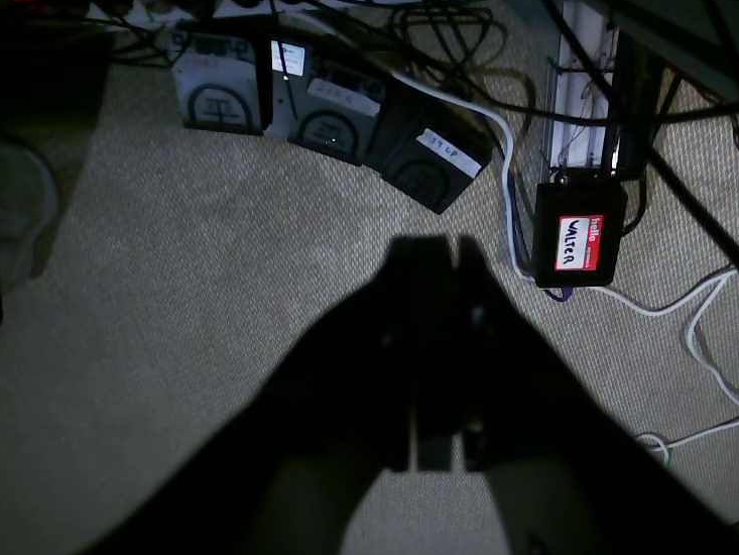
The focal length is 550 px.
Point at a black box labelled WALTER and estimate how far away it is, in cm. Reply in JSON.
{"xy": [579, 240], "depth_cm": 67.3}
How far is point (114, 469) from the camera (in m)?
1.027
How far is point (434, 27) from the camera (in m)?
0.599
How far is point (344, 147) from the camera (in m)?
0.655
